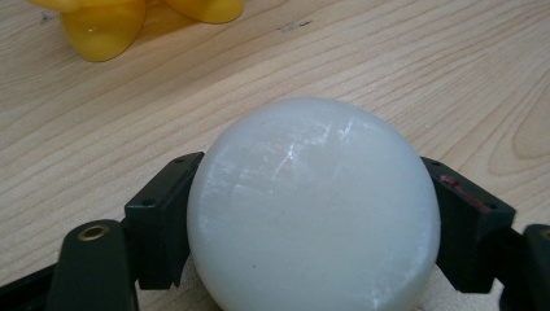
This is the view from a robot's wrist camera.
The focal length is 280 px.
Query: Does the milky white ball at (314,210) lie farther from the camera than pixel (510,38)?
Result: Nope
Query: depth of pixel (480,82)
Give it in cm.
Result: 13.0 cm
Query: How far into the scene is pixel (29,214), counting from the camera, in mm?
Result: 102 mm
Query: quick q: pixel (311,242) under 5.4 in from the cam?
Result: Yep
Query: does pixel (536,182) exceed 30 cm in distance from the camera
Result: Nope
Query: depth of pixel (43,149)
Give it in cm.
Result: 11.4 cm
